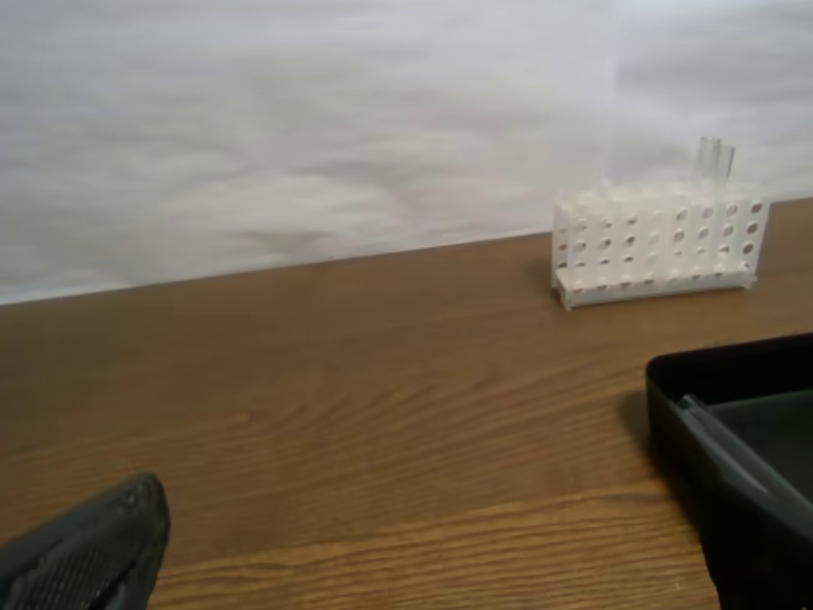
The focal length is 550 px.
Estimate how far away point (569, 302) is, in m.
0.495
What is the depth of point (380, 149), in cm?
58.6
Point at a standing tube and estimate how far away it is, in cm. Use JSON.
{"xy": [715, 161], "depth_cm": 57.5}
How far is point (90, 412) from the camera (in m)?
0.422
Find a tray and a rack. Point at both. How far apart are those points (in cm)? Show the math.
Tray: pixel (781, 346), depth ≈ 35.7 cm
Rack: pixel (658, 246), depth ≈ 47.4 cm
Difference in the image plane ≈ 8.5 cm
Depth difference = 47.4 - 35.7 = 11.7 cm
Total distance = sqrt(difference in the image plane^2 + depth difference^2) = sqrt(8.5^2 + 11.7^2) = 14.5 cm
